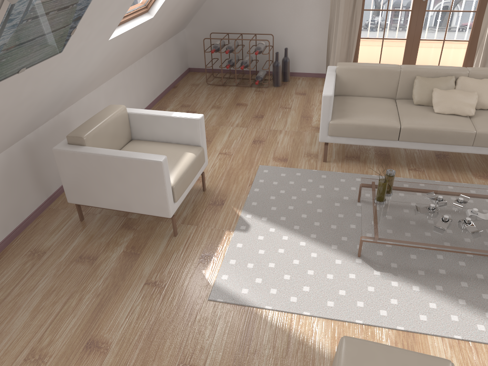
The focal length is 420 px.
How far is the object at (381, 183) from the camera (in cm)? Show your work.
Opposite edges: (382, 162), (382, 203)
True size: about 27.8 cm
Size in the image = 203 - 162 = 41 px
Distance = focal length * true size / size in the image = 420 * 27.8 / 41 = 284.8 cm
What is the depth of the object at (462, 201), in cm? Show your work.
Opposite edges: (466, 195), (456, 206)
True size: about 9.9 cm
Size in the image = sqrt((466 - 456)^2 + (206 - 195)^2) = 15 px
Distance = focal length * true size / size in the image = 420 * 9.9 / 15 = 277.2 cm
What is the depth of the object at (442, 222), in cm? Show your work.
Opposite edges: (448, 215), (439, 228)
True size: about 10.2 cm
Size in the image = sqrt((448 - 439)^2 + (228 - 215)^2) = 16 px
Distance = focal length * true size / size in the image = 420 * 10.2 / 16 = 267.8 cm
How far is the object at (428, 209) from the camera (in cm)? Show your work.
Opposite edges: (416, 209), (437, 208)
True size: about 14.2 cm
Size in the image = sqrt((437 - 416)^2 + (209 - 208)^2) = 21 px
Distance = focal length * true size / size in the image = 420 * 14.2 / 21 = 284.0 cm
